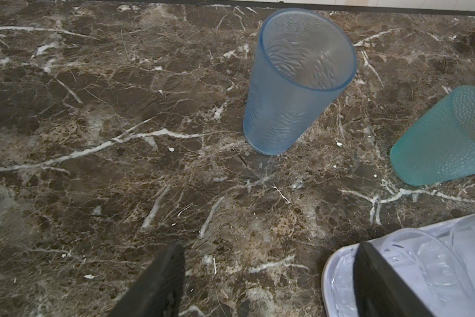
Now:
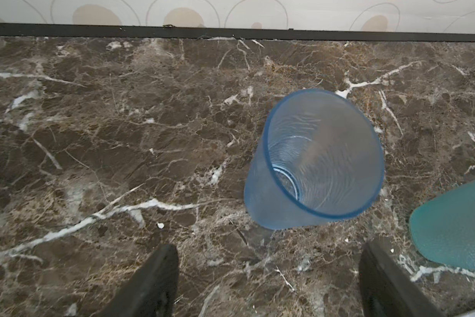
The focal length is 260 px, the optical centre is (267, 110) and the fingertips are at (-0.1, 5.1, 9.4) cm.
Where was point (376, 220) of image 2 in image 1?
[361, 151]
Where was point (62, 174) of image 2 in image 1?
[83, 107]
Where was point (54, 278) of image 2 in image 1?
[81, 186]
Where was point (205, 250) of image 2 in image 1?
[210, 169]
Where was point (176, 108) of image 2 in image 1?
[180, 59]
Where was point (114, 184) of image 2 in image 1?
[129, 116]
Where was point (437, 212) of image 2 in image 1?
[412, 135]
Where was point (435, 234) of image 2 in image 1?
[411, 158]
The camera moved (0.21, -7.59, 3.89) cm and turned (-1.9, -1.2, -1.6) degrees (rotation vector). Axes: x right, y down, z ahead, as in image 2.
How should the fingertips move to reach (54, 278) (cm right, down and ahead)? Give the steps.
In image 1: (81, 186)
Lens distortion: small
With the camera's turn undone = (81, 186) rotated by (1.9, 1.2, 1.6) degrees = (89, 171)
Parallax in y = 171 - 278 = -107 px
Pixels from centre = 171 - 110 = 61 px
Depth = (focal length · move down - pixels from centre · move ahead) / parallax = (260 · (-7.59) - 61 · 3.89) / (-107) = (-1973.4 - 237.29) / (-107) = -2210.69 / (-107) = 20.7 cm
Right of the camera ≈ -17.1 cm
Down from the camera ≈ 12.5 cm
From the fingertips = (right, down, depth) - fingertips = (-17.1, 12.5, 20.7) - (-0.1, 5.1, 9.4) = (-17.0, 7.4, 11.3) cm
Between the fingers? no
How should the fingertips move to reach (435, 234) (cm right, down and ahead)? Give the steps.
In image 1: (411, 158)
Lens distortion: small
With the camera's turn undone = (411, 158) rotated by (1.9, 1.2, 1.6) degrees = (416, 154)
Parallax in y = 154 - 234 = -80 px
Pixels from centre = 154 - 110 = 44 px
Depth = (focal length · move down - pixels from centre · move ahead) / parallax = (260 · (-7.59) - 44 · 3.89) / (-80) = (-1973.4 - 171.16) / (-80) = -2144.56 / (-80) = 26.8 cm
Right of the camera ≈ 17.4 cm
Down from the camera ≈ 12.0 cm
From the fingertips = (right, down, depth) - fingertips = (17.4, 12.0, 26.8) - (-0.1, 5.1, 9.4) = (17.5, 6.9, 17.4) cm
Between the fingers? no
